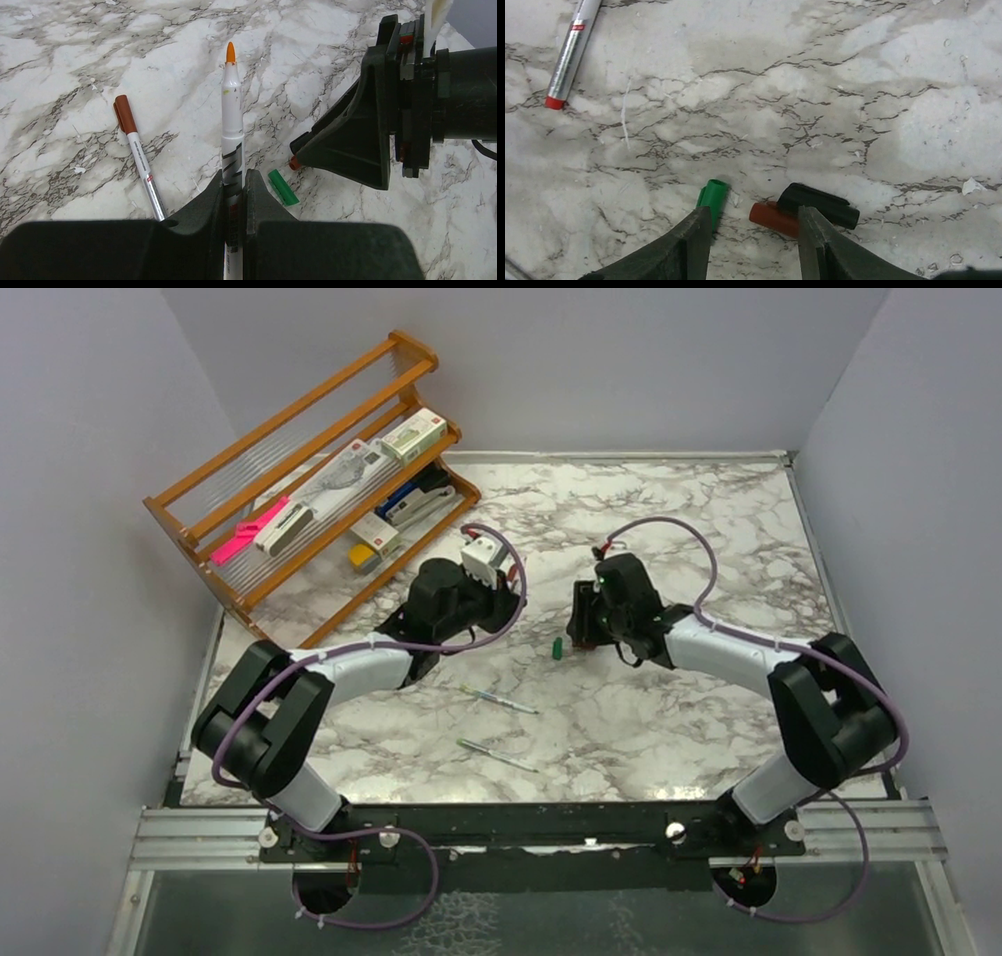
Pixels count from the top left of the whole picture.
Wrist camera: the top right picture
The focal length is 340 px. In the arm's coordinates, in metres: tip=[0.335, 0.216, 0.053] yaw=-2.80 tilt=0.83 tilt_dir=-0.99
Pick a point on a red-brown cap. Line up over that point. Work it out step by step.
Red-brown cap: pixel (772, 216)
Where the gripper would land: (774, 200)
Gap right in the picture: about 0.000 m
Gap up in the picture: about -0.009 m
Picture right, in the arm's axes = (cos(yaw), sin(yaw)) = (cos(-2.80), sin(-2.80)) = (-0.942, -0.335)
Picture up, in the arm's axes = (-sin(yaw), cos(yaw)) = (0.335, -0.942)
Move = gap right * picture right + gap up * picture up = 0.000 * (-0.942, -0.335) + (-0.009) * (0.335, -0.942) = (-0.003, 0.008) m
Goal = tip + move = (0.335, 0.216) + (-0.003, 0.008) = (0.332, 0.224) m
Length of the move = sqrt((-0.003)^2 + 0.008^2) = 0.009 m
Already lined up (within 0.02 m)? 0.009 < 0.02, so yes
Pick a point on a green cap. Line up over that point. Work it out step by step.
Green cap: pixel (712, 196)
Where the gripper would land: (774, 200)
Gap right in the picture: about -0.034 m
Gap up in the picture: about 0.001 m
Picture right, in the arm's axes = (cos(yaw), sin(yaw)) = (cos(-2.80), sin(-2.80)) = (-0.942, -0.335)
Picture up, in the arm's axes = (-sin(yaw), cos(yaw)) = (0.335, -0.942)
Move = gap right * picture right + gap up * picture up = -0.034 * (-0.942, -0.335) + 0.001 * (0.335, -0.942) = (0.032, 0.010) m
Goal = tip + move = (0.335, 0.216) + (0.032, 0.010) = (0.367, 0.226) m
Length of the move = sqrt(0.032^2 + 0.010^2) = 0.034 m
Already lined up (within 0.02 m)? 0.034 >= 0.02, so no
